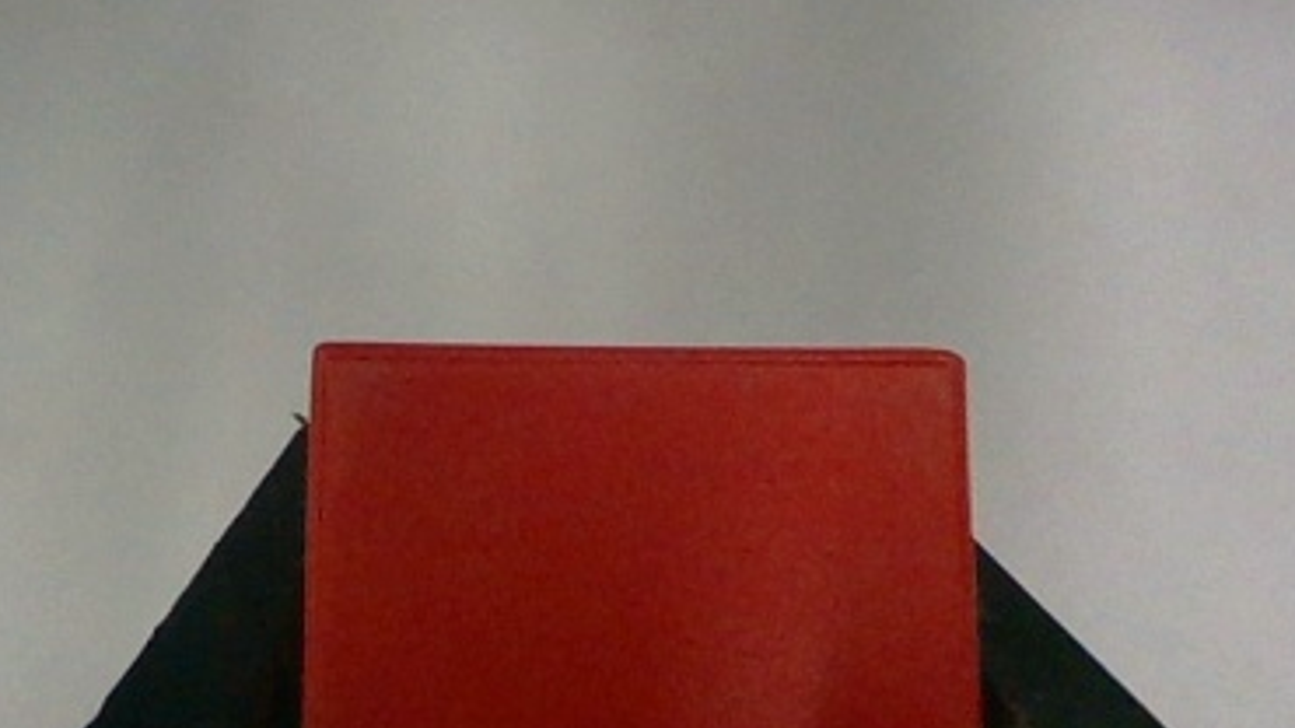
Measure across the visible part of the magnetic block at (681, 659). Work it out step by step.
Physical size ≈ 3.4 cm
Opposite edges: (302, 659), (978, 659)
Apparent size = 978 − 302 = 676 px
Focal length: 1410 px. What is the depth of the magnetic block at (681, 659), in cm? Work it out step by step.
Depth = focal length × physical size ÷ apparent size = 1410 × 3.4 ÷ 676 = 7.1 cm
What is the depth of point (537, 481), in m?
0.07
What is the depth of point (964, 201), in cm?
30.3
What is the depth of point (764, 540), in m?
0.07
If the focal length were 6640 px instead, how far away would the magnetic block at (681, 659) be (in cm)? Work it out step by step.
Depth = focal length × physical size ÷ apparent size = 6640 × 3.4 ÷ 676 = 33.4 cm
